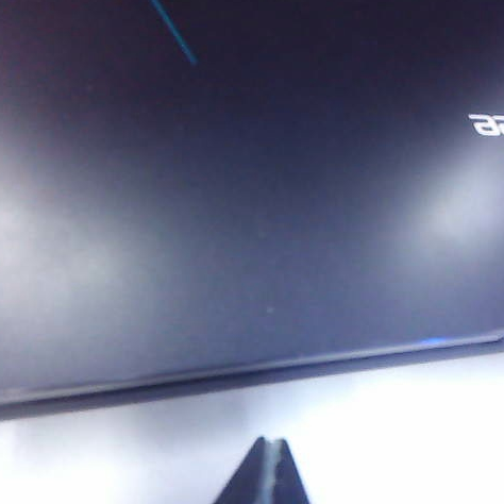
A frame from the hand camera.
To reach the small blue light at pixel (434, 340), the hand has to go right.
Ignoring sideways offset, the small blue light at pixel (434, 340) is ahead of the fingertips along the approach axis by 2.1 cm.
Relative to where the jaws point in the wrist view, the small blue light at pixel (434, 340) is 0.9 cm up.
